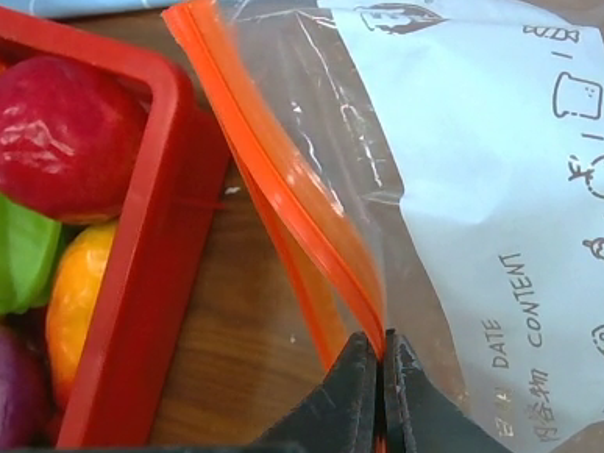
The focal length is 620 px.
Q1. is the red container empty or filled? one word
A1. filled

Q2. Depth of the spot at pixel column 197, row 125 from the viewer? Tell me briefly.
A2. Approximately 29.0 centimeters.

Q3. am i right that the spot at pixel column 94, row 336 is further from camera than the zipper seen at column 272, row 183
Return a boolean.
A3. True

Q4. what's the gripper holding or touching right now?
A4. orange edge of a plastic bag

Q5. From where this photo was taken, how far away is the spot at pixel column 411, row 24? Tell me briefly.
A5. About 21.4 centimeters.

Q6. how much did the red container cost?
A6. can't tell from the photo

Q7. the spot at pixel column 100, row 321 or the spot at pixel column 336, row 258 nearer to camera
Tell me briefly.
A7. That would be the spot at pixel column 336, row 258.

